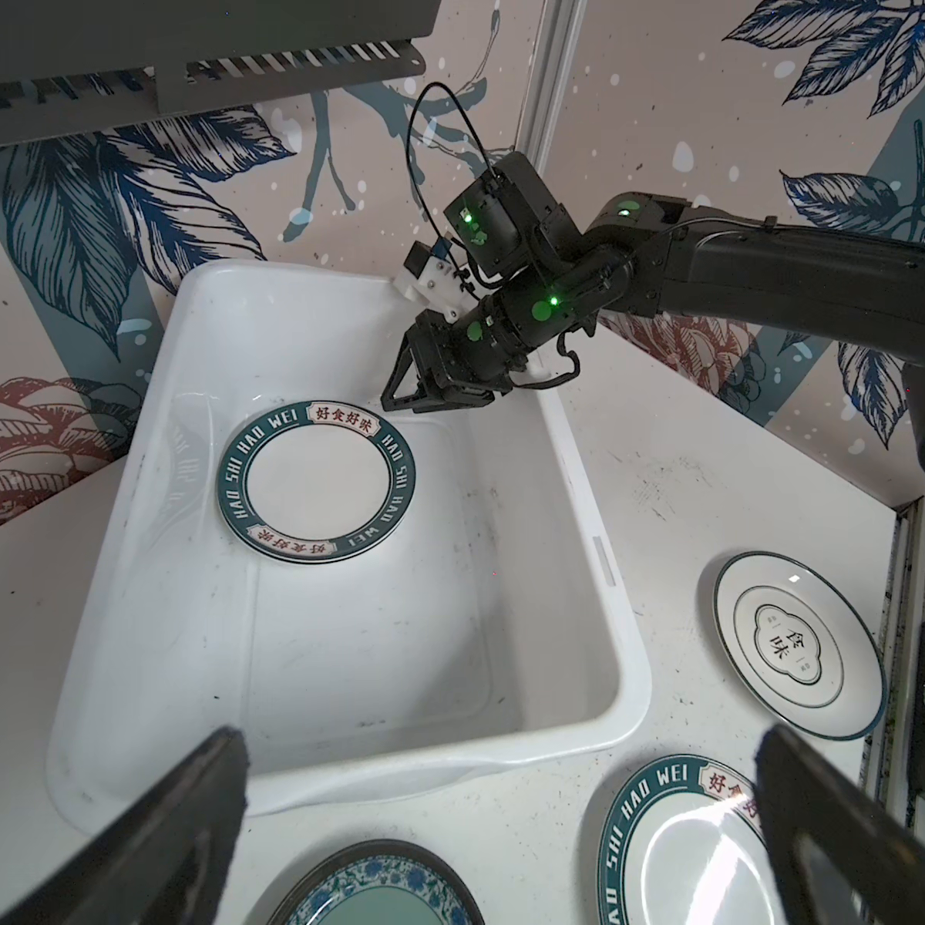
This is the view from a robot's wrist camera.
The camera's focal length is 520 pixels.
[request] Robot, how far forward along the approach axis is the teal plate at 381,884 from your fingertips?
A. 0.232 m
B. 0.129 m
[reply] B
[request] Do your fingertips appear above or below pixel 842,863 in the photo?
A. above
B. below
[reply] A
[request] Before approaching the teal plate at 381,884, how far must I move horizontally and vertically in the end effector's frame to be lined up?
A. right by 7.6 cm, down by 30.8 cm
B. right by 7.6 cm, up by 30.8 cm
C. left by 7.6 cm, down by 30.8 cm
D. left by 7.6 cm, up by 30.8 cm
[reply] C
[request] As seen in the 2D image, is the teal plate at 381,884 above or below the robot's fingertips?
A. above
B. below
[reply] B
